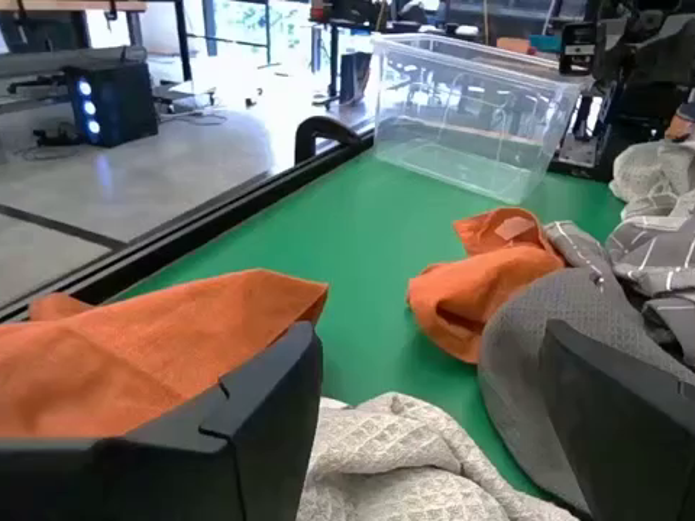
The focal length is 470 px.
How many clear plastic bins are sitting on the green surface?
One
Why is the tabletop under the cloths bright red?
The tabletop is actually green, not red.
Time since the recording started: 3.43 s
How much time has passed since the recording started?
3.43 seconds have passed since the recording started.
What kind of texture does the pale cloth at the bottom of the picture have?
A waffle-like weave
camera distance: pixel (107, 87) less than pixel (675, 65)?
No.
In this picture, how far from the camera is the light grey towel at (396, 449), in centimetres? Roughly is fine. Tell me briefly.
The light grey towel at (396, 449) appears at a camera distance of 20 centimetres.
